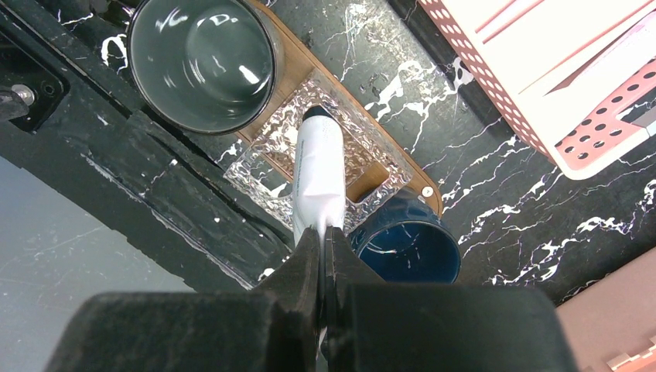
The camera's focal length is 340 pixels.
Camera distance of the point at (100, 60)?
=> The depth is 12.1 in.
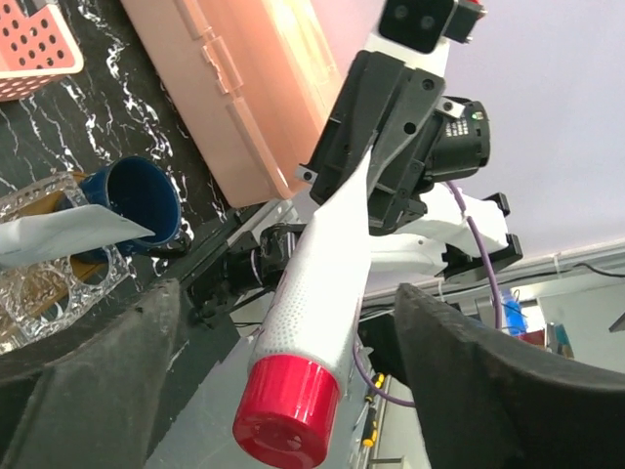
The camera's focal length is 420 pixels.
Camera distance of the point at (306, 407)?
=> The depth is 4.3 in.
